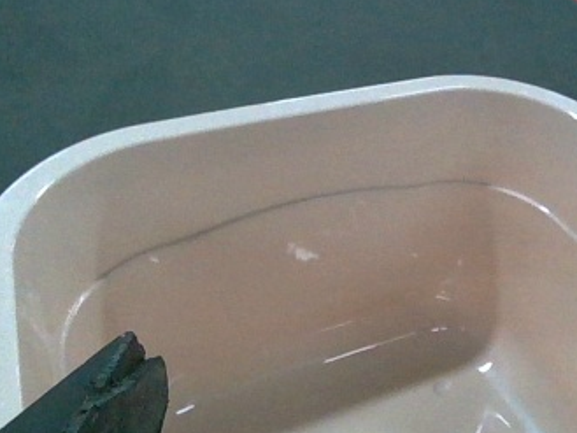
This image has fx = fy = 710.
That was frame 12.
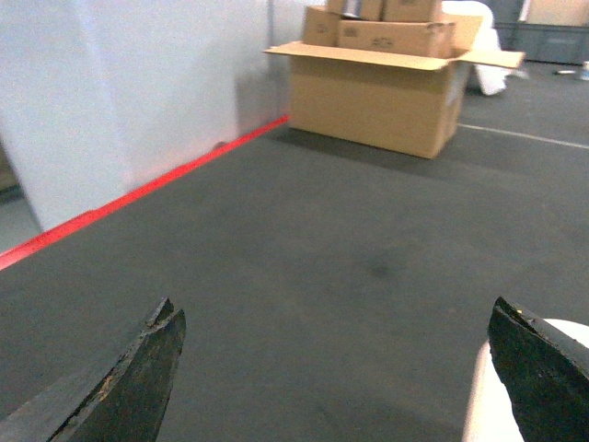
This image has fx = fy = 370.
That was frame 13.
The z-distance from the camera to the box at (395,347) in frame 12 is 35.9 cm.
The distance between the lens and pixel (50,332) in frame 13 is 49.6 cm.
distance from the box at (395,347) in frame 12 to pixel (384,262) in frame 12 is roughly 5.3 cm
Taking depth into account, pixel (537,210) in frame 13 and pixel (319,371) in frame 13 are 62.6 cm apart.
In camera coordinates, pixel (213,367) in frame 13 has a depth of 45.4 cm.
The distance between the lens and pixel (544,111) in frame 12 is 28.3 cm.
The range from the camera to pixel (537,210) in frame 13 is 79.2 cm.
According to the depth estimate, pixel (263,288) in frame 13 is 57.5 cm from the camera.
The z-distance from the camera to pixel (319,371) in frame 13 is 45.2 cm.
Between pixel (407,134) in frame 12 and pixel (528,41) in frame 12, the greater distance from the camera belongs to pixel (528,41) in frame 12.
